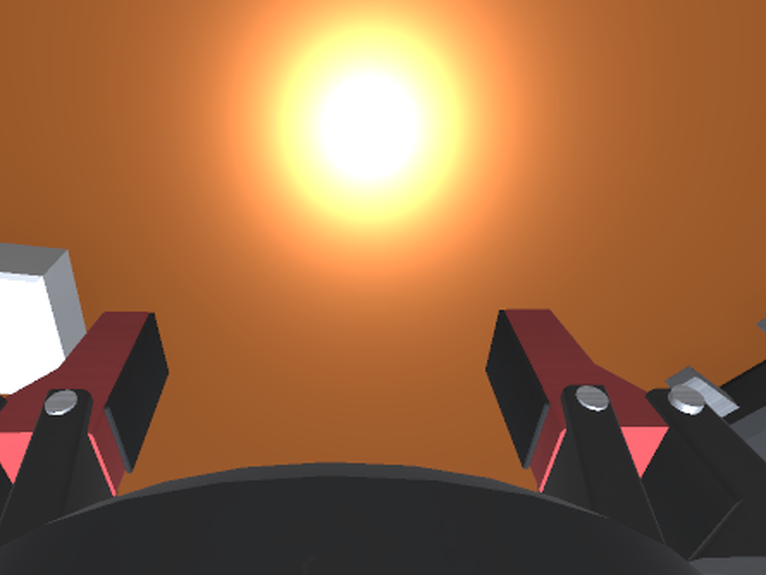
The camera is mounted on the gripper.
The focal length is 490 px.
[request] how far sideways is the block seen at (6, 309) from the tool tip
(Unit: mm) A rough figure will do.
[reply] left: 67
[request] Side offset from my fingertips to the point at (210, 30) in mm? A rough figure will do.
[reply] left: 19
[request] In the left-right direction, how far is the point at (517, 481) from the fingers in mm? A rough figure will do.
[reply] right: 57
